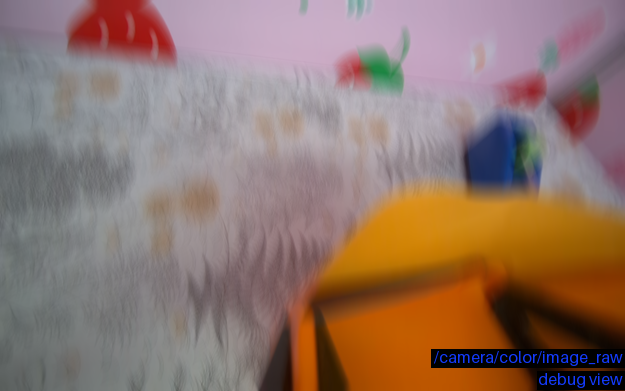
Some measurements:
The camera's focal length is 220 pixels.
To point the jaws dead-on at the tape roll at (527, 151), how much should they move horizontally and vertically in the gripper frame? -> 30.3 cm right; 1.8 cm up.
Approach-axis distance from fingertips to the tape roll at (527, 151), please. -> 22.6 cm.
